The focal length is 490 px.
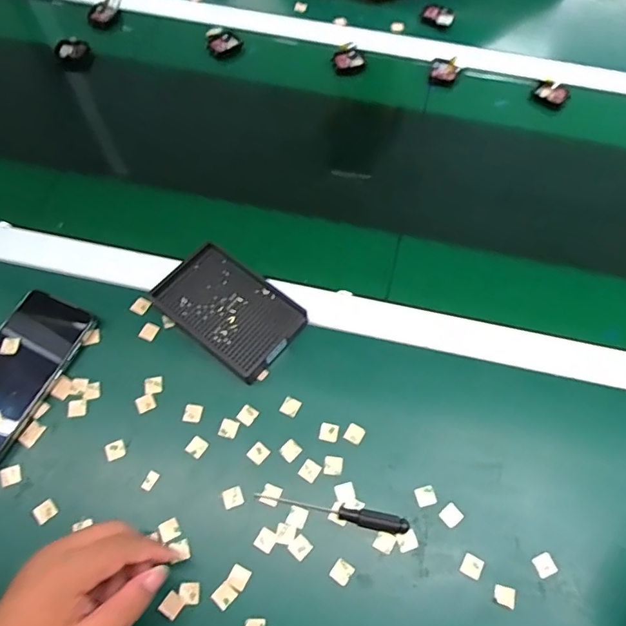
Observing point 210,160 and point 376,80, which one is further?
point 210,160

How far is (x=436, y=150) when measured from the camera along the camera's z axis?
116.3 cm

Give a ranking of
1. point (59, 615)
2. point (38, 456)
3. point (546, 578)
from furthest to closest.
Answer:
point (38, 456) → point (546, 578) → point (59, 615)

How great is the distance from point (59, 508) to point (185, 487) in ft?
0.35

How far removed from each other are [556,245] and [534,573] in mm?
1074

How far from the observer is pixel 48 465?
0.44 metres

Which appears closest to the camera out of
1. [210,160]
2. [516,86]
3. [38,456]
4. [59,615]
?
[59,615]

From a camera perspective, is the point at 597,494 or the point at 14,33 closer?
the point at 597,494

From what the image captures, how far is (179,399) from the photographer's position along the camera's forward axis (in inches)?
18.28

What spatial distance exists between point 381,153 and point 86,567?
3.377 feet

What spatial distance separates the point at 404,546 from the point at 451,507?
0.05 m

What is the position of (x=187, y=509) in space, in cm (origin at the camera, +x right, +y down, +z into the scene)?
(-10.8, 17.0, 41.7)

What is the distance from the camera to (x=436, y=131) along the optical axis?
3.744 feet

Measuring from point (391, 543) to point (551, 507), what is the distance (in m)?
0.14

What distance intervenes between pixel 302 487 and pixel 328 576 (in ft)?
0.24

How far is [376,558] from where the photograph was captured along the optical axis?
0.40 m

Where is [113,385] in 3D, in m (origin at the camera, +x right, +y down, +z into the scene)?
(-0.191, 0.071, 0.472)

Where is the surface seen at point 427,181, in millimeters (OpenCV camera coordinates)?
(282, -323, 1199)

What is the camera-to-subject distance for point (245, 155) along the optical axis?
3.640ft

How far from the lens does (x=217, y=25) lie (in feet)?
2.35

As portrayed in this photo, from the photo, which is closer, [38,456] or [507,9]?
[38,456]

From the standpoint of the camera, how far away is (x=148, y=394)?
18.31 inches

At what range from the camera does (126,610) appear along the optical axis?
1.079 feet
